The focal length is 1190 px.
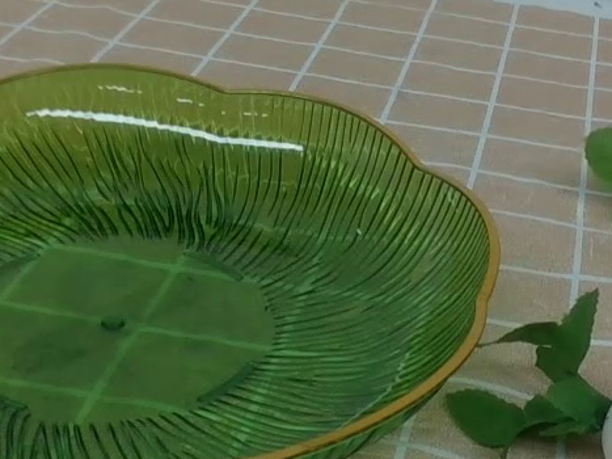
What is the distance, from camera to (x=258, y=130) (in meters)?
0.467

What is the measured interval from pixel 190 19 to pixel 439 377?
0.387 m

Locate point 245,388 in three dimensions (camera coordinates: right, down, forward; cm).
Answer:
(-2.0, 5.2, 38.3)

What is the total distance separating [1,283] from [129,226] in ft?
0.184

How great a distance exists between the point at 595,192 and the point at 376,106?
0.395ft

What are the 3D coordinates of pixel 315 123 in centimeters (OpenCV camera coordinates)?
(0.4, -4.0, 46.2)

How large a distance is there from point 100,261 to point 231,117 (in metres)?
0.078

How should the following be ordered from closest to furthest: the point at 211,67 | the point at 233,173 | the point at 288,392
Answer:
the point at 288,392 → the point at 233,173 → the point at 211,67

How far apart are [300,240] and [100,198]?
0.080 m

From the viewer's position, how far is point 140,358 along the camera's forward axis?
39.4 centimetres

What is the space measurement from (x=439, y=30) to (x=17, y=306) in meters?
0.337

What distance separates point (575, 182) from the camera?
1.731 feet

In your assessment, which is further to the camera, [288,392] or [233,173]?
[233,173]

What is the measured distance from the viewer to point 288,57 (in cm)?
62.6

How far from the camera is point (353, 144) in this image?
0.455 m

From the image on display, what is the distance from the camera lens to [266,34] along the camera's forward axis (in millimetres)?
646

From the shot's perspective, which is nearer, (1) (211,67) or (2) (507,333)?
(2) (507,333)

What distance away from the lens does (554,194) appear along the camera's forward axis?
51.5 cm

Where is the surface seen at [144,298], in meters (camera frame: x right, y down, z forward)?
(-0.057, 0.024, 0.422)

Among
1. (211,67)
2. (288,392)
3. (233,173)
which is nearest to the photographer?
(288,392)

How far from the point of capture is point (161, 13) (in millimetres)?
657

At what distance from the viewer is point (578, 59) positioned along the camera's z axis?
0.650 m
